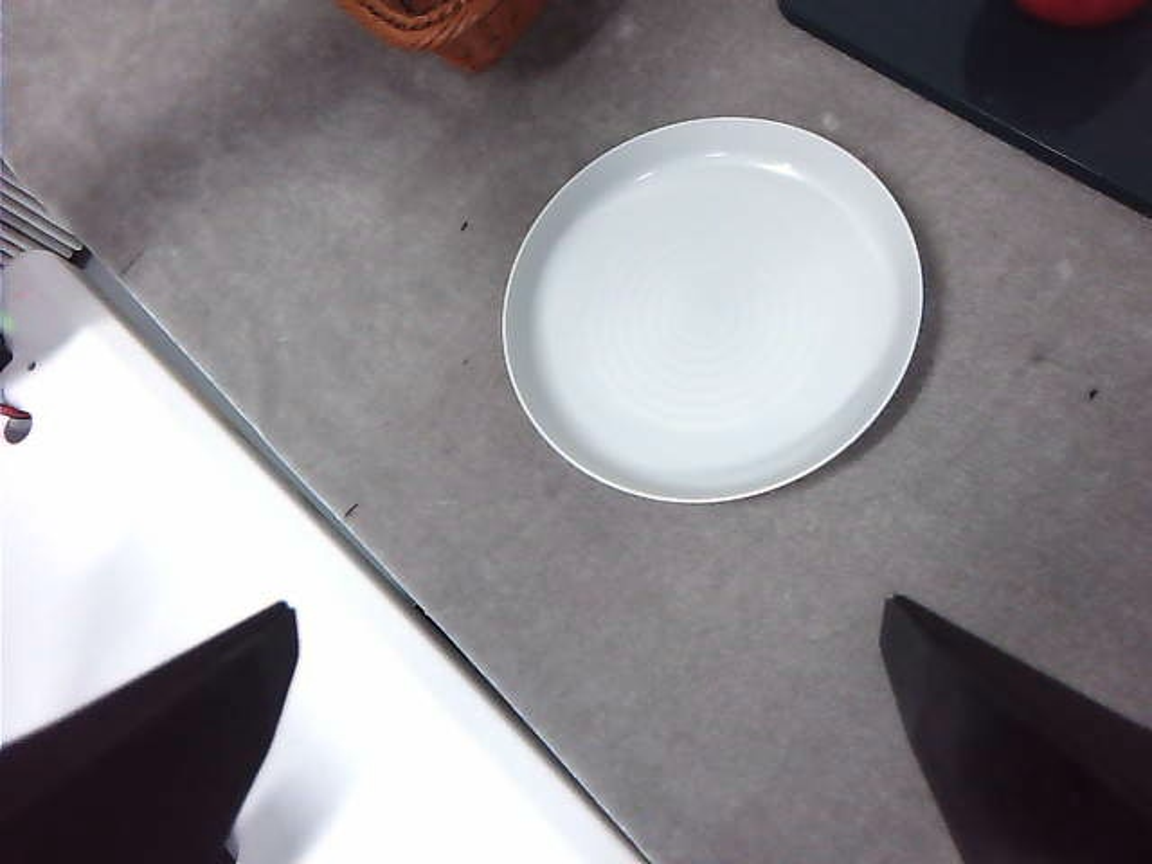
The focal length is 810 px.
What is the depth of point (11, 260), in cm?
51.4
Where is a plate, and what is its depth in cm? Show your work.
Location: (715, 306)
Opposite edges: (503, 310), (922, 310)
Size in pixels = 922 - 503 = 419 px
Physical size ~ 18.6 cm
Distance = focal length * physical size / size in pixels = 810 * 18.6 / 419 = 36.0 cm
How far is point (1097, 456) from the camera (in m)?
0.32
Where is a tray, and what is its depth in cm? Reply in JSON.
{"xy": [1008, 81], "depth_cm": 36.4}
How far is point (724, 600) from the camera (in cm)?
33.9
